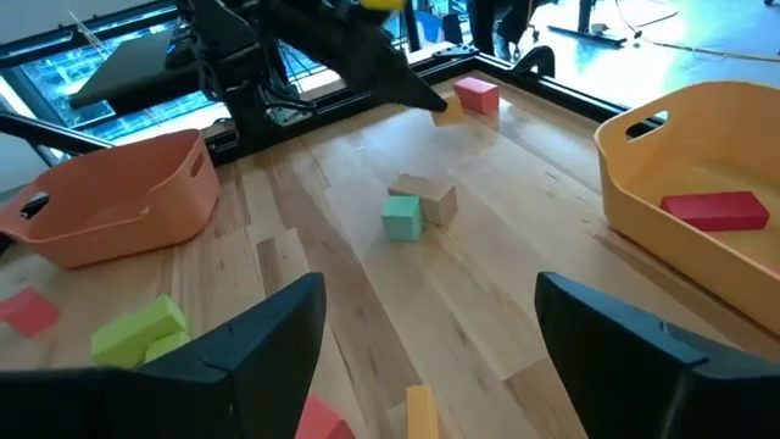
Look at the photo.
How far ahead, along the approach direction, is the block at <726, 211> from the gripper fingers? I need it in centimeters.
~18.2 centimeters

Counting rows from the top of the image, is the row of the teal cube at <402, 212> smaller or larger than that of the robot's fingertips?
smaller

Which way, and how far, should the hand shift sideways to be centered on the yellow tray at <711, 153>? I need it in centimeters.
right 26.2 centimeters

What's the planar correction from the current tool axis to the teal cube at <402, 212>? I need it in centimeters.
left 0.6 centimeters / down 6.2 centimeters

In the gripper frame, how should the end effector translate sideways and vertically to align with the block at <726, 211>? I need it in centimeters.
right 23.5 centimeters / down 4.2 centimeters

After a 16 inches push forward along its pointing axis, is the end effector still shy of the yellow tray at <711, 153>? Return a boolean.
false

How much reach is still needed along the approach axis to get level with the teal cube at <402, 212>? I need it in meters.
~0.236 meters

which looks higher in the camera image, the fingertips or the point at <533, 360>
the fingertips

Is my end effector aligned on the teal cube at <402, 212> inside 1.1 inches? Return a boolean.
false

